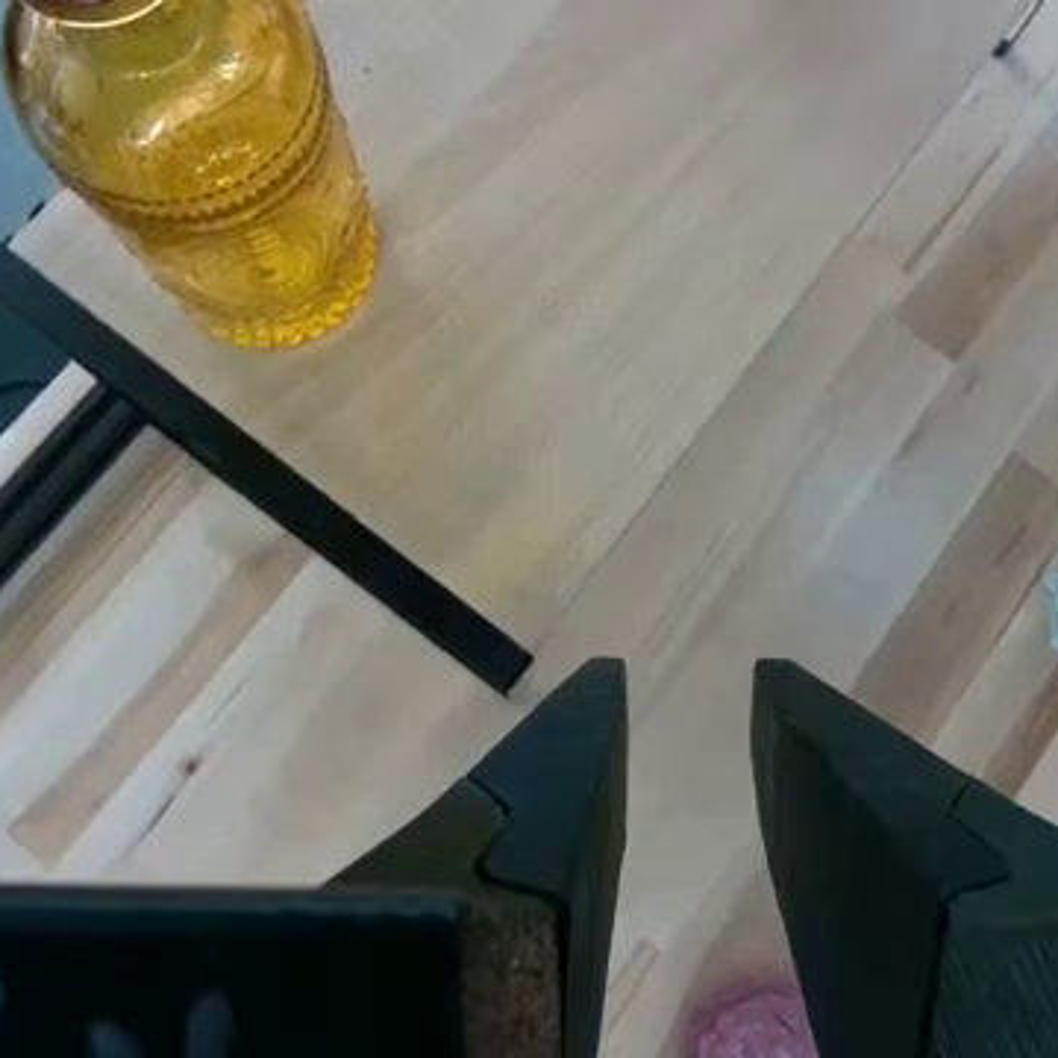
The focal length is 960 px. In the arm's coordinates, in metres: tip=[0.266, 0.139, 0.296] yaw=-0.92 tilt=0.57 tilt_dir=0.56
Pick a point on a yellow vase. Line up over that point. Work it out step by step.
Yellow vase: at (168, 89)
Spot straight below the gripper: (602, 736)
Gap right in the image ≈ -0.095 m
Gap up in the image ≈ 0.121 m
Image right, in the arm's axes = (cos(yaw), sin(yaw)) = (cos(-0.92), sin(-0.92)) = (0.606, -0.796)
Image up, in the arm's axes = (-sin(yaw), cos(yaw)) = (0.796, 0.606)
Move = gap right × image right + gap up × image up = -0.095 × (0.606, -0.796) + 0.121 × (0.796, 0.606) = (0.039, 0.149) m
Target = tip + move = (0.266, 0.139) + (0.039, 0.149) = (0.305, 0.288) m
Length of the move = √(0.039² + 0.149²) = 0.154 m
Lined up before moving (within 0.02 m)? 0.154 ≥ 0.02, so no
